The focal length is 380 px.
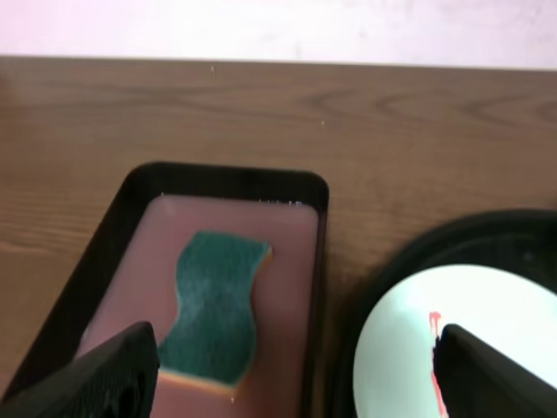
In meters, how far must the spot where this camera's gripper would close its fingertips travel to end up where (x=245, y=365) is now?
0.173

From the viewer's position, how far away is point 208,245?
308 millimetres

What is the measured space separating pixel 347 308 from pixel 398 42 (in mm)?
381

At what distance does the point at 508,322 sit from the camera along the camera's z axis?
27.6 centimetres

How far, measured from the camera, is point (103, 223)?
0.318 metres

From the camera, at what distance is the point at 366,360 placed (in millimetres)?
259

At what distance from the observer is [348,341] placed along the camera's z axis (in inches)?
10.59

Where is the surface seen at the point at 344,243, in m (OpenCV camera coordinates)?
(0.060, 0.031, 0.341)

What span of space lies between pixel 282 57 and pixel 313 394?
0.446m

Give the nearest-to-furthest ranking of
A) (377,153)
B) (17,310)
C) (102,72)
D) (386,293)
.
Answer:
(386,293) → (17,310) → (377,153) → (102,72)

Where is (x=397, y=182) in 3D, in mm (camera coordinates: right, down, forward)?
(123, -27, 385)

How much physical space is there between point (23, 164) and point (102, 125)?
95mm

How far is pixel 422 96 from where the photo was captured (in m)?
0.478

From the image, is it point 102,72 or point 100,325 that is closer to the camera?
point 100,325

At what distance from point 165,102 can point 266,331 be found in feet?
1.118

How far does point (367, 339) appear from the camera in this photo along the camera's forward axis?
0.870ft

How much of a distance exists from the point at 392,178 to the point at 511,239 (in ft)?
0.408

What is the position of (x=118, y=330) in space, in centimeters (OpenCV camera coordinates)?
(-12.3, 9.4, 29.7)

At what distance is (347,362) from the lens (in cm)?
26.0

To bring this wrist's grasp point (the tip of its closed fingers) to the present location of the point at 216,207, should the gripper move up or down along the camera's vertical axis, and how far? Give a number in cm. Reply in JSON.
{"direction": "up", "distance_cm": 3.6}

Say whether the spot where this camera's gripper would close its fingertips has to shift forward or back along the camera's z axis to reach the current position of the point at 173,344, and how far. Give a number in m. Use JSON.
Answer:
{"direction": "forward", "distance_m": 0.165}

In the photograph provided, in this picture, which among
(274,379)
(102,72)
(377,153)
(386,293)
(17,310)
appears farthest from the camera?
(102,72)

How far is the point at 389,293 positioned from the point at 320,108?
27.2cm

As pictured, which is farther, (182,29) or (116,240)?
(182,29)

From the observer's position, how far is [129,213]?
1.149 ft

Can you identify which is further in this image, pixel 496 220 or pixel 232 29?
pixel 232 29

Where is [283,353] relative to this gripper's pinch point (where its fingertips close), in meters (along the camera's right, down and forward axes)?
(0.000, 0.073, 0.183)
